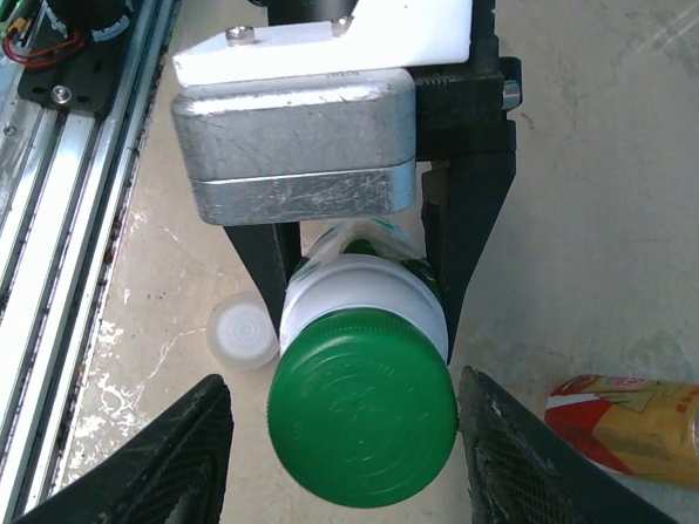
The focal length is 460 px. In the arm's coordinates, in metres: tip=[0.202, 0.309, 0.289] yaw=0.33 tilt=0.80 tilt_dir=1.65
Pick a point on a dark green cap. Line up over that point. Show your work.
Dark green cap: at (361, 401)
Where the gripper would land: (345, 396)
Gap right in the picture ≈ 0.002 m
Gap up in the picture ≈ -0.001 m
Picture right, in the arm's axes = (cos(yaw), sin(yaw)) = (cos(0.33), sin(0.33)) = (0.946, 0.324)
Picture up, in the arm's axes = (-sin(yaw), cos(yaw)) = (-0.324, 0.946)
Move = gap right * picture right + gap up * picture up = 0.002 * (0.946, 0.324) + (-0.001) * (-0.324, 0.946) = (0.002, 0.000) m
Target = tip + move = (0.202, 0.309) + (0.002, 0.000) = (0.204, 0.309) m
Length of the move = sqrt(0.002^2 + 0.000^2) = 0.002 m
Lined up before the move (within 0.02 m)? 0.002 < 0.02, so yes
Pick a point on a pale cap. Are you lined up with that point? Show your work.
Pale cap: at (242, 334)
Where the gripper would land: (345, 396)
Gap right in the picture ≈ -0.015 m
Gap up in the picture ≈ 0.034 m
Picture right, in the arm's axes = (cos(yaw), sin(yaw)) = (cos(0.33), sin(0.33)) = (0.946, 0.324)
Picture up, in the arm's axes = (-sin(yaw), cos(yaw)) = (-0.324, 0.946)
Move = gap right * picture right + gap up * picture up = -0.015 * (0.946, 0.324) + 0.034 * (-0.324, 0.946) = (-0.025, 0.027) m
Target = tip + move = (0.202, 0.309) + (-0.025, 0.027) = (0.177, 0.336) m
Length of the move = sqrt((-0.025)^2 + 0.027^2) = 0.037 m
Lined up (within 0.02 m)? 0.037 >= 0.02, so no
